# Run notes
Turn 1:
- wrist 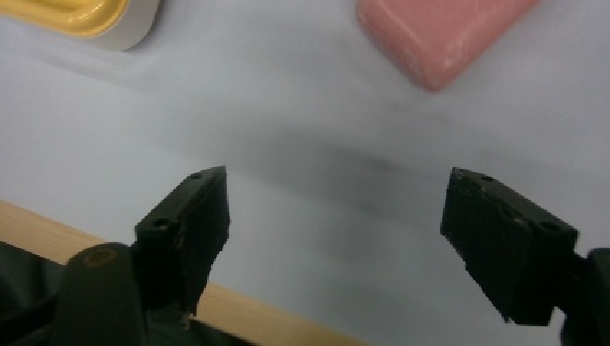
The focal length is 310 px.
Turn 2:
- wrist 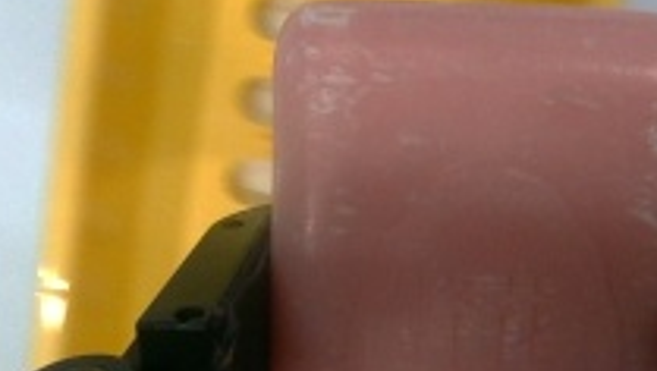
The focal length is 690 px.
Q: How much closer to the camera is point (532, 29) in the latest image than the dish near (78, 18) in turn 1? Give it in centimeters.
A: 6.4
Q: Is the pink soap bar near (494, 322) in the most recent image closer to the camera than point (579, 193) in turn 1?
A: yes
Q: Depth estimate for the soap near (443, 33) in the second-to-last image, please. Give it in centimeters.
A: 11.8
